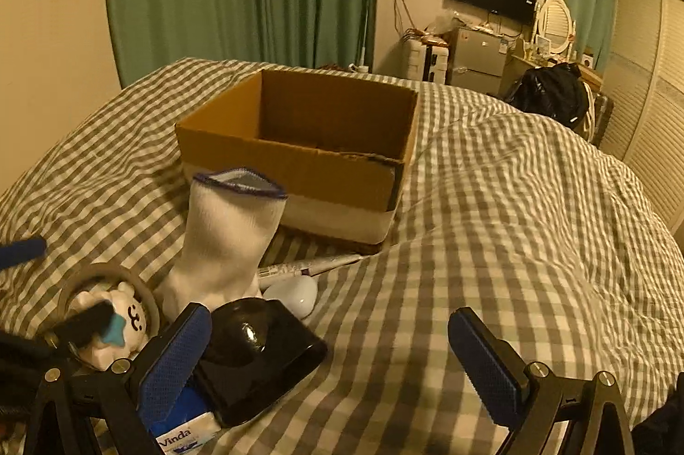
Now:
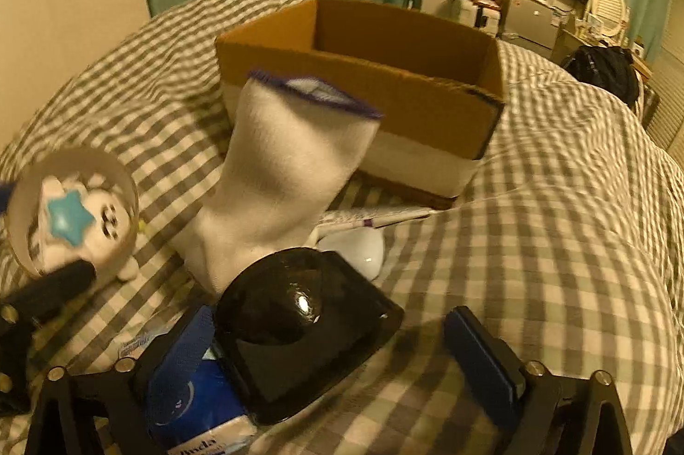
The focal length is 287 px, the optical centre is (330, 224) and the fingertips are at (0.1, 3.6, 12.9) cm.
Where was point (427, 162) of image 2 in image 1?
[351, 218]
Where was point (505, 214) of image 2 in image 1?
[415, 254]
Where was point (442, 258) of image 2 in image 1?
[359, 295]
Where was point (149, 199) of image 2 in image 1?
[132, 261]
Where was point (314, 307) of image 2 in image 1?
[261, 339]
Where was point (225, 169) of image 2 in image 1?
[185, 240]
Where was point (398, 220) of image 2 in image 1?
[330, 267]
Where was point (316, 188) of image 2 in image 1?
[246, 251]
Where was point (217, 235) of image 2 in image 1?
[184, 288]
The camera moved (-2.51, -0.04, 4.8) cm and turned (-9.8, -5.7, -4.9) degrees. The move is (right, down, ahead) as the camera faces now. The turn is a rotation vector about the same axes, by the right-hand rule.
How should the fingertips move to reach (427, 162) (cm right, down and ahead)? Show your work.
In image 1: (351, 218)
Lens distortion: too large to triangulate
Estimated depth ≈ 18.8 cm
Right of the camera ≈ 6.7 cm
Down from the camera ≈ -4.3 cm
Offset = (right, down, depth) − fingertips = (6.7, -4.3, 18.8) − (0.1, 3.6, 12.9) = (6.6, -7.9, 5.9) cm
Would the fingertips close on that exact spot? no
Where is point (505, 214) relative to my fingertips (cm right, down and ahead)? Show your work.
In image 1: (415, 254)
Lens distortion: too large to triangulate
Estimated depth ≈ 15.1 cm
Right of the camera ≈ 10.7 cm
Down from the camera ≈ -0.6 cm
Offset = (right, down, depth) − fingertips = (10.7, -0.6, 15.1) − (0.1, 3.6, 12.9) = (10.6, -4.2, 2.2) cm
Would the fingertips close on that exact spot? no
